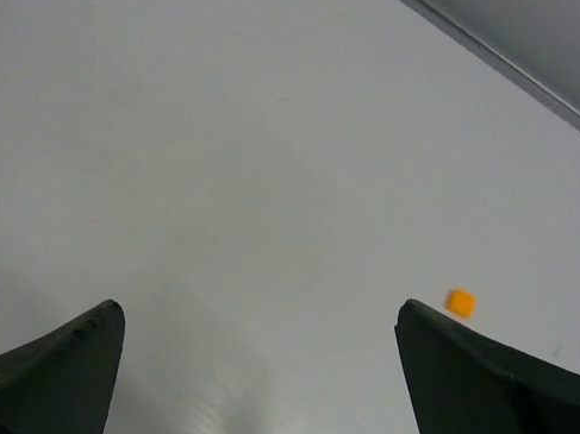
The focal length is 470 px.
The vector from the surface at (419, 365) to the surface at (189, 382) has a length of 7.9 in.
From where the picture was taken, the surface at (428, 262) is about 14.4 in away.
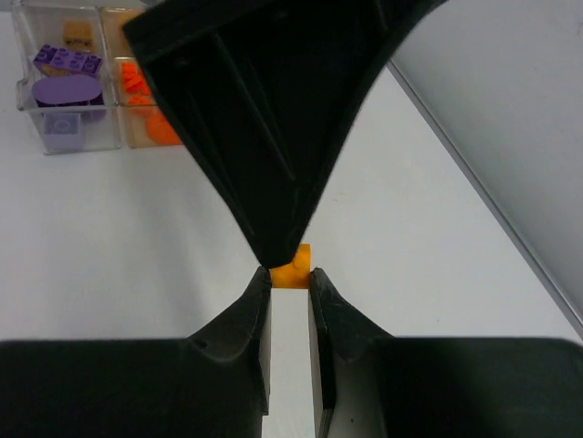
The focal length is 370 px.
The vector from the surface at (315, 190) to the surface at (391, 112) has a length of 19.7 in.
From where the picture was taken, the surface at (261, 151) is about 4.5 in away.
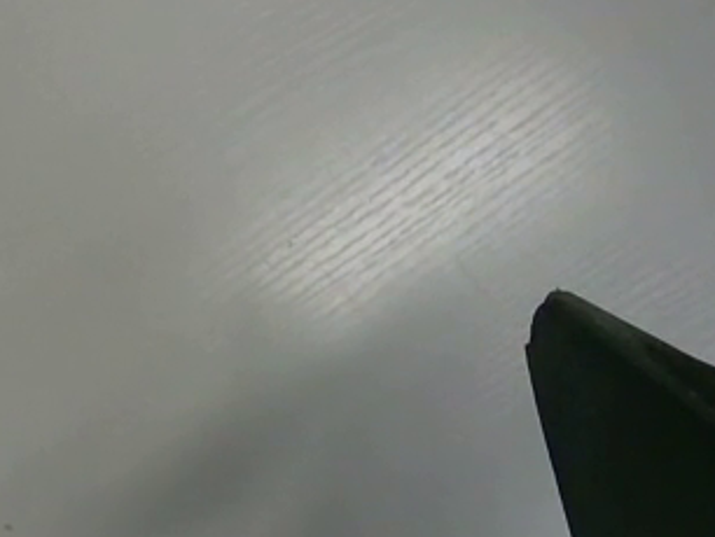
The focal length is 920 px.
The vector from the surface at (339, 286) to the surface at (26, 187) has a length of 4.6 in.
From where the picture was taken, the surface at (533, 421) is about 12.4 in away.
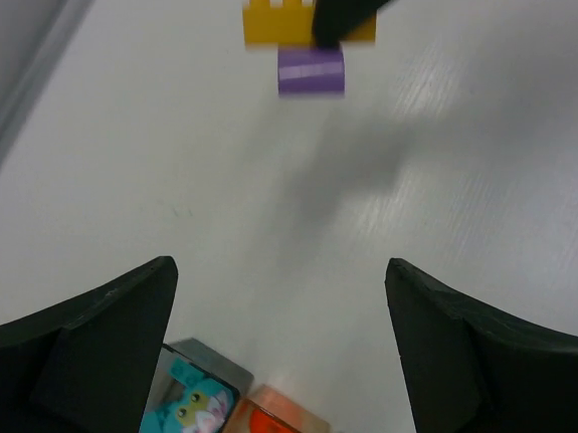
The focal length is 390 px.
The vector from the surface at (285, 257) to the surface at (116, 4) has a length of 13.8 in.
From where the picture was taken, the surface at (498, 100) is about 14.4 in away.
